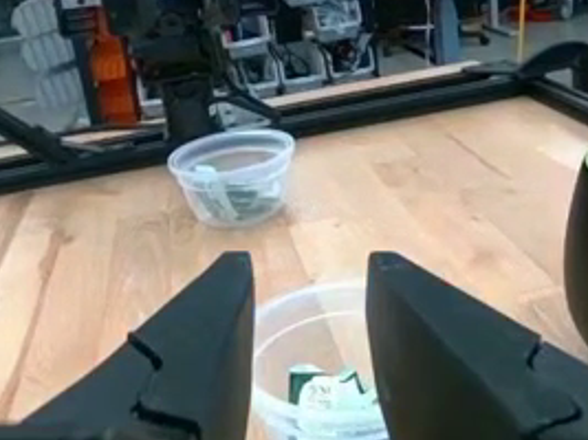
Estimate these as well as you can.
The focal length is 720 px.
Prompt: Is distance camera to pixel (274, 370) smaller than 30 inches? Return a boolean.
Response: True

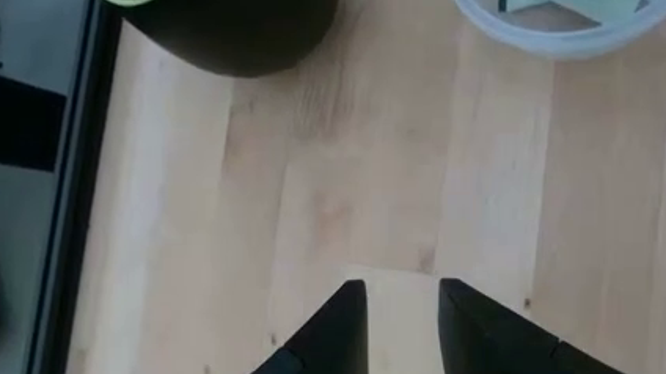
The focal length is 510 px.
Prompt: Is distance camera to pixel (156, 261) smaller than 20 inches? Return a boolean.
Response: True

